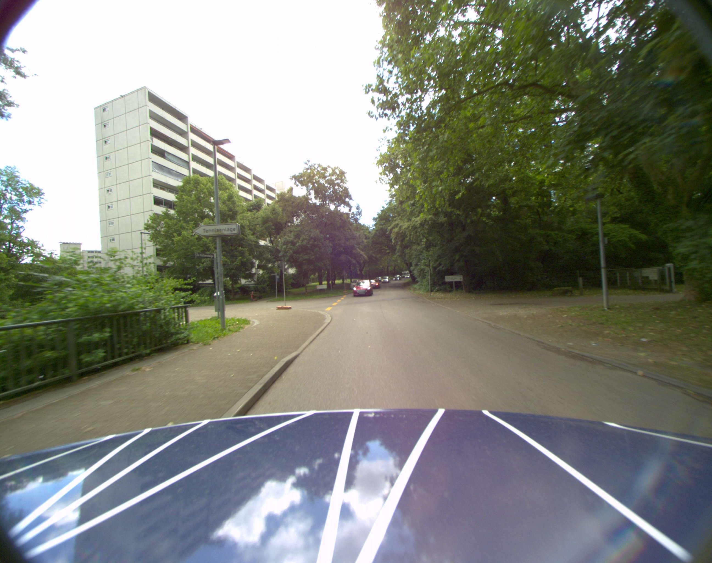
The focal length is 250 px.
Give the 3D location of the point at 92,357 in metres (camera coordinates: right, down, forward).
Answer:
(-4.67, 1.28, 4.40)

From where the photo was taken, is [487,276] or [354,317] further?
[487,276]

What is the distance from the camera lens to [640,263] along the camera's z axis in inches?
764

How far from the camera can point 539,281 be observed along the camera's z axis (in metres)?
18.7

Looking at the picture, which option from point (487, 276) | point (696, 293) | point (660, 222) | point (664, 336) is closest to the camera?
point (664, 336)

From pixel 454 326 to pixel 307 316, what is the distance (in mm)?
6963

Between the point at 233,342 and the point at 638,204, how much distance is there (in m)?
14.0

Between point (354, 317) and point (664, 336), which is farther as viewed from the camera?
point (354, 317)

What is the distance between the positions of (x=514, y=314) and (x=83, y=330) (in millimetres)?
11975

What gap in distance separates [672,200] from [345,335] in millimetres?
11410

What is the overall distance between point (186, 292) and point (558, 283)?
2210cm

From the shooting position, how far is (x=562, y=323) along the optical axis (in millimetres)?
7764

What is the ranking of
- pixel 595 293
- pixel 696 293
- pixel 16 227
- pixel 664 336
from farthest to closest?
pixel 16 227 → pixel 595 293 → pixel 696 293 → pixel 664 336

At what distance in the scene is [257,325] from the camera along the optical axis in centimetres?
963

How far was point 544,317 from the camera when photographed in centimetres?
877

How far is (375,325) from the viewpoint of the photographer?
29.7 feet

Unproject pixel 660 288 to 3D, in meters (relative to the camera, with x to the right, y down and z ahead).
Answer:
(16.39, 0.25, 13.51)

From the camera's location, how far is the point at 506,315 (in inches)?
385

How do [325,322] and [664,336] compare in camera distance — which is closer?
[664,336]

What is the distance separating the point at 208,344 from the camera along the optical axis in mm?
6441

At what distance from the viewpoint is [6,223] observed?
23.9m

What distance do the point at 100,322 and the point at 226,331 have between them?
3.38 meters

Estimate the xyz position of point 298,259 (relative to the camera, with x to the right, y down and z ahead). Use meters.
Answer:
(-6.36, -2.65, 26.81)
